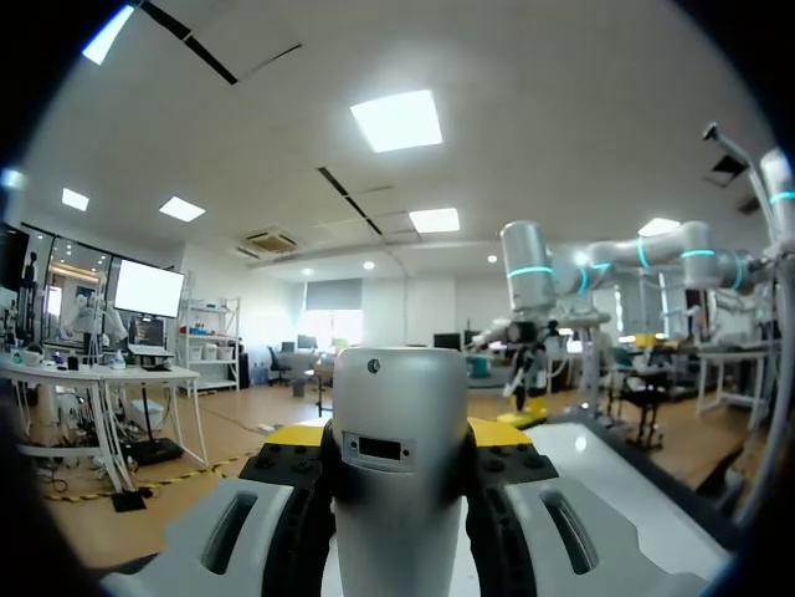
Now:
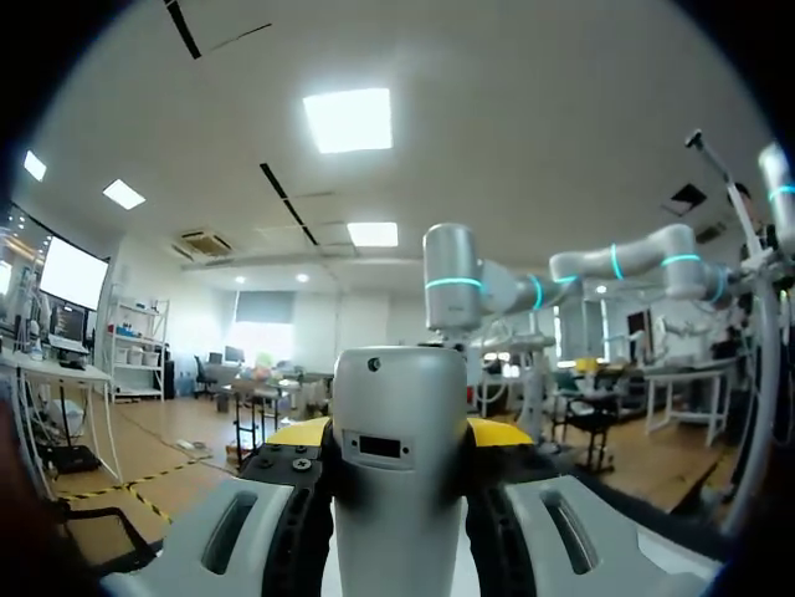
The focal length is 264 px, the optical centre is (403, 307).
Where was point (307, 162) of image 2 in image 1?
[363, 161]
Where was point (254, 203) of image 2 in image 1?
[316, 202]
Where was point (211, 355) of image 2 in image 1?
[284, 344]
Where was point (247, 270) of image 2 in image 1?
[314, 262]
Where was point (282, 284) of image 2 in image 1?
[349, 272]
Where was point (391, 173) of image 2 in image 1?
[446, 164]
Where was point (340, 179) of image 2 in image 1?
[398, 174]
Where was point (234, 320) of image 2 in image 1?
[304, 309]
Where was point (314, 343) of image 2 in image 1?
[384, 326]
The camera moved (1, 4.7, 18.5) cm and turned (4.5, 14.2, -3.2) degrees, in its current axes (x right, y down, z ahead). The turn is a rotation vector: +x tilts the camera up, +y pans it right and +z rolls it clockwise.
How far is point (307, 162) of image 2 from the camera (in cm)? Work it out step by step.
In image 1: (363, 161)
Lens distortion: too large to triangulate
Depth by eye ≈ 193.9 cm
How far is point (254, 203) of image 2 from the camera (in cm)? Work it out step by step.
In image 1: (316, 202)
Lens distortion: too large to triangulate
Depth by eye ≈ 243.1 cm
